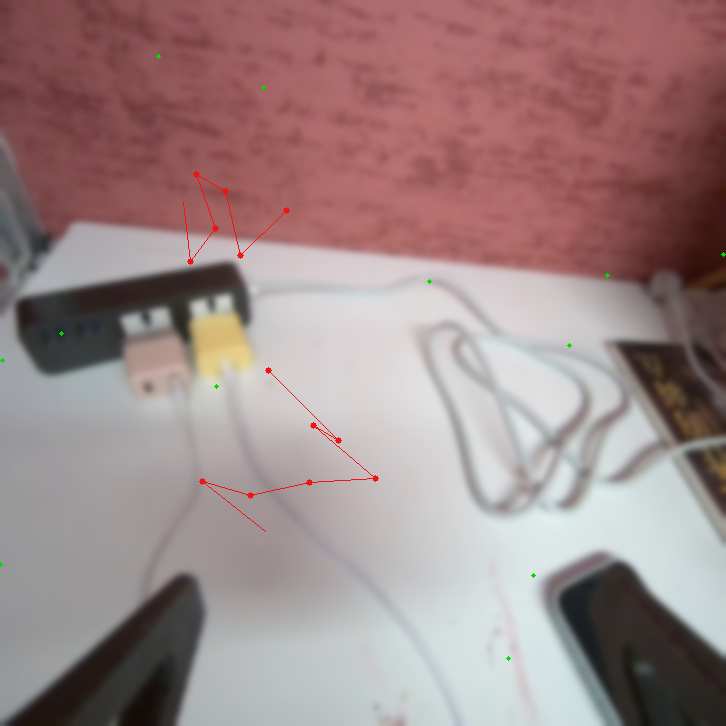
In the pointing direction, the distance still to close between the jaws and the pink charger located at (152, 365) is 20.8cm.
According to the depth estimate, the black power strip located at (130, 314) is 31.3cm from the camera.
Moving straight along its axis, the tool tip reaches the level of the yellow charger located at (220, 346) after 23.5cm.
